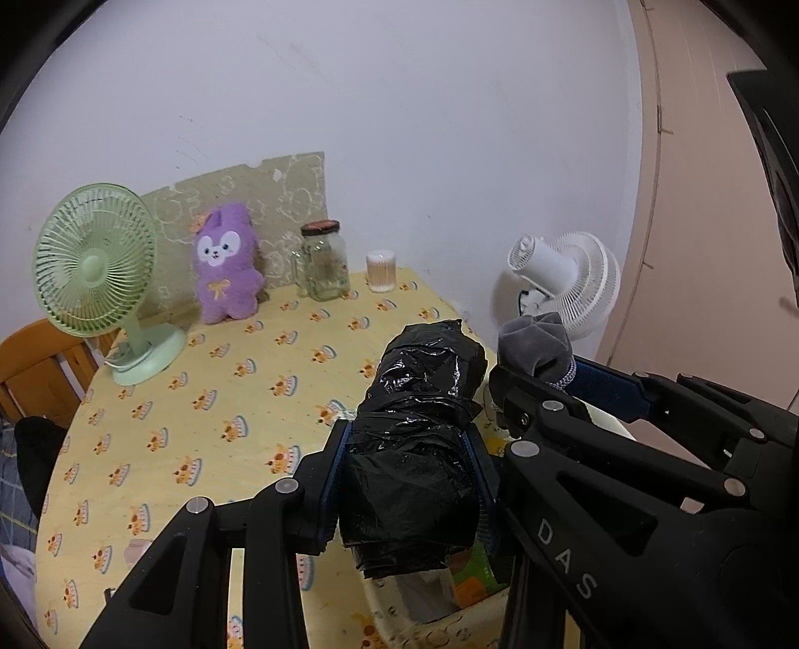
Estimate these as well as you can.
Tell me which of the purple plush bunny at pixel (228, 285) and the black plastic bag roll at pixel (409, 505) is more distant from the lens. The purple plush bunny
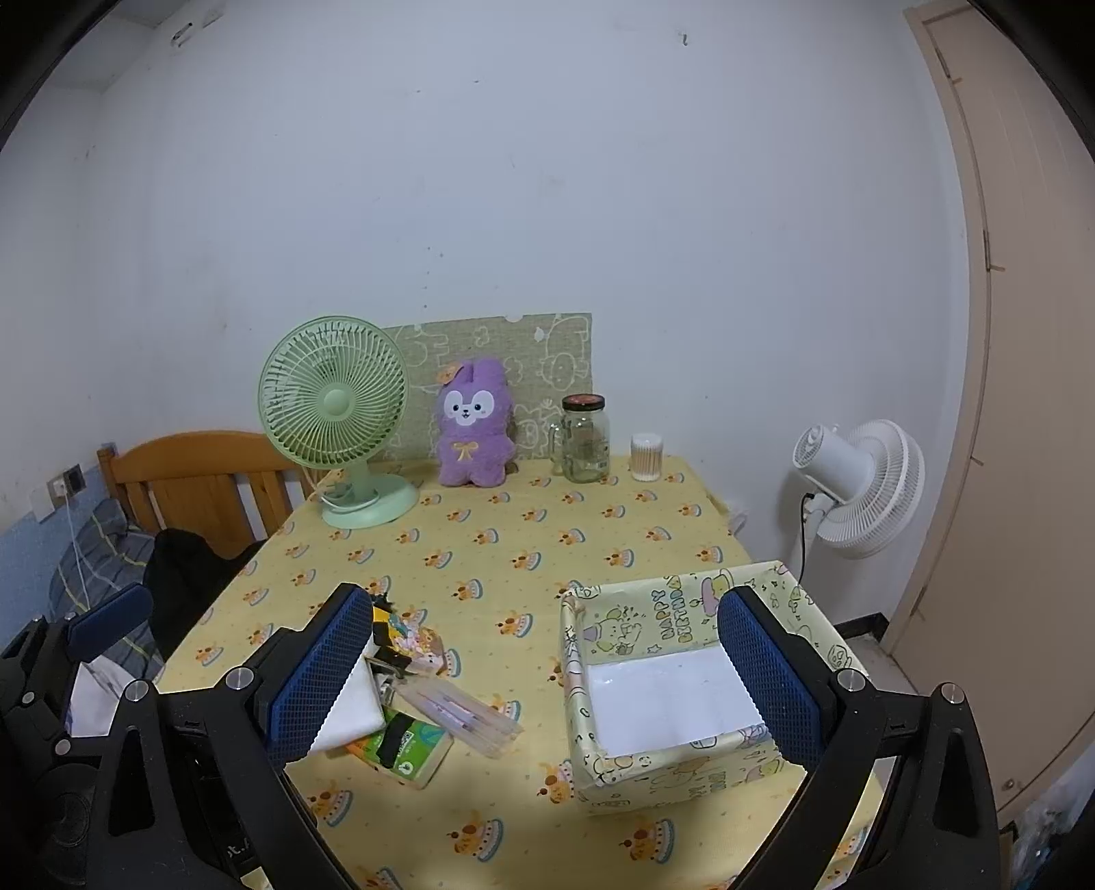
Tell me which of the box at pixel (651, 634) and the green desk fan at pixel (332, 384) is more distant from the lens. The green desk fan
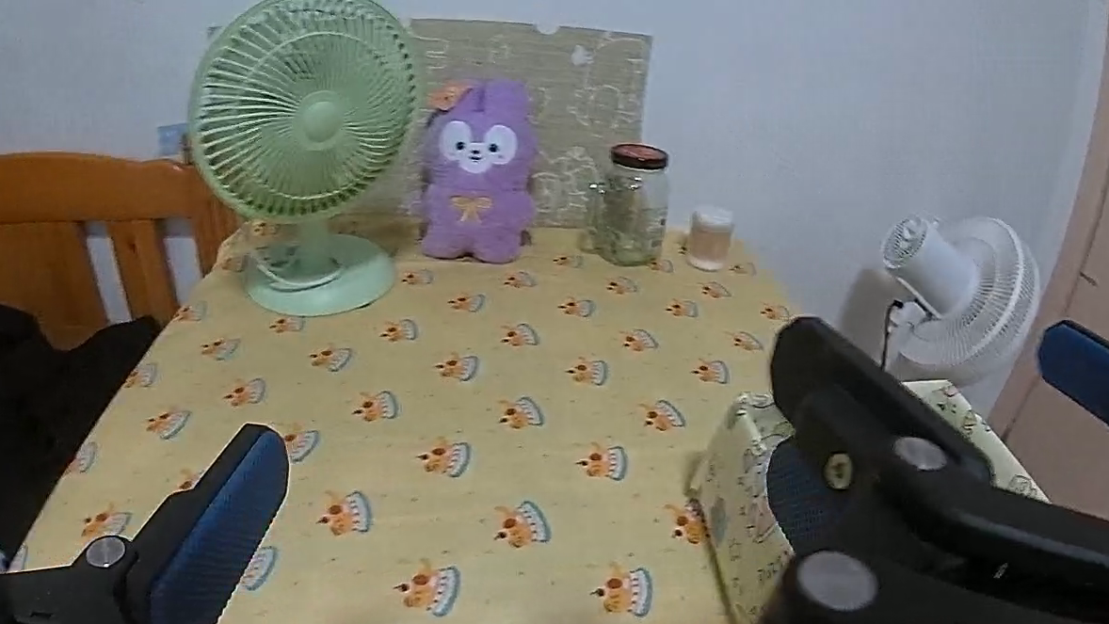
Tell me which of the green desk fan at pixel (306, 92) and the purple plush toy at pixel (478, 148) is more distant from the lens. The purple plush toy
